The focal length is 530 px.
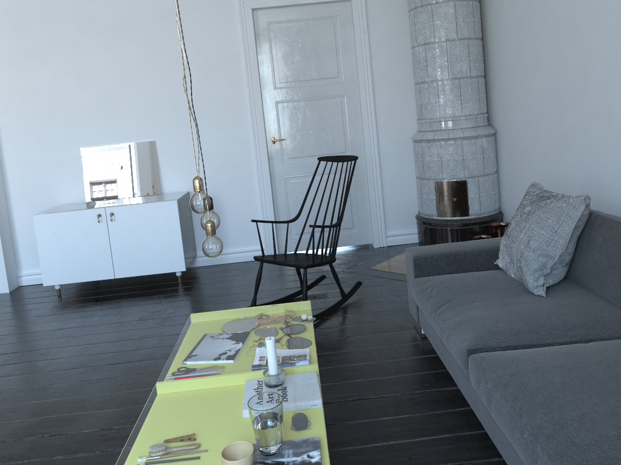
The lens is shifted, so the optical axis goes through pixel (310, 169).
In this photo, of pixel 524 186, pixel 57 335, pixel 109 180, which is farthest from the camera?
pixel 109 180

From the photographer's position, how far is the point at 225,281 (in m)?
4.54

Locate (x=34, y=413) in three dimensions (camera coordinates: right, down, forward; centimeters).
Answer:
(-136, 121, 263)

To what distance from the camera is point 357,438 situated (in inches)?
85.6

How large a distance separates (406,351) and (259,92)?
2.85 meters

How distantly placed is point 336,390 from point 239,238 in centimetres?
270

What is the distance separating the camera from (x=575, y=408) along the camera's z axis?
156 cm

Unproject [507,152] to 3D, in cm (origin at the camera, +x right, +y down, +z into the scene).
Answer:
(162, -13, 441)

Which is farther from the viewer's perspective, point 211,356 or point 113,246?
point 211,356

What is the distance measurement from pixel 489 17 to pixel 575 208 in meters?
2.48

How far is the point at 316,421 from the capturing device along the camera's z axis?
10014 mm

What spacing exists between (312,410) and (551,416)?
9298 millimetres

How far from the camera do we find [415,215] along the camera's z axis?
16.9 ft

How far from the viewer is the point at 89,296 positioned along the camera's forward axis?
4.48 meters

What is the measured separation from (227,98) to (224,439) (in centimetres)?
672

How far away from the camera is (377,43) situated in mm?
4985

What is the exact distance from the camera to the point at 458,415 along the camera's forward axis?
226cm

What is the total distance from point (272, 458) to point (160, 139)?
7.13m

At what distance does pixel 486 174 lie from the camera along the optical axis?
4.48 meters

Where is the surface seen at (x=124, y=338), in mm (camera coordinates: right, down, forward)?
(-1221, 1109, 3495)

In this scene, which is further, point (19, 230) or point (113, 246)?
point (19, 230)

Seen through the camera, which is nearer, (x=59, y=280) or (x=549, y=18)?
(x=549, y=18)

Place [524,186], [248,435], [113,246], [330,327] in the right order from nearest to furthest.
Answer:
[330,327] < [524,186] < [113,246] < [248,435]
